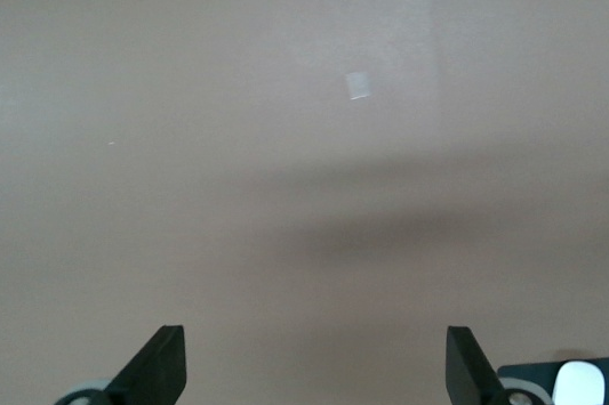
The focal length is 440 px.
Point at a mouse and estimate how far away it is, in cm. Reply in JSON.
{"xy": [581, 380], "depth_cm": 55.2}
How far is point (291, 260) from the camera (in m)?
0.568
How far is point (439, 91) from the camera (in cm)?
51.5
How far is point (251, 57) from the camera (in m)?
0.526
